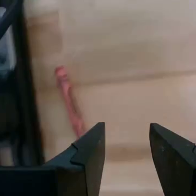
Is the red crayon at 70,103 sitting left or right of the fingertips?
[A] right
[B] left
B
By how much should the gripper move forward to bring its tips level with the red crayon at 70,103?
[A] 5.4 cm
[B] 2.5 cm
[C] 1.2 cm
A
